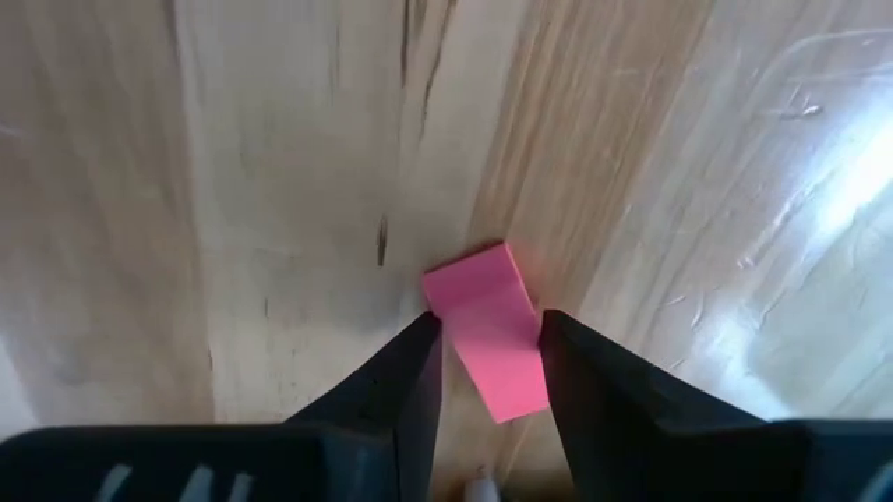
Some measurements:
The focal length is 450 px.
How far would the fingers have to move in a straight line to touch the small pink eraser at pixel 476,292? 0.6 inches
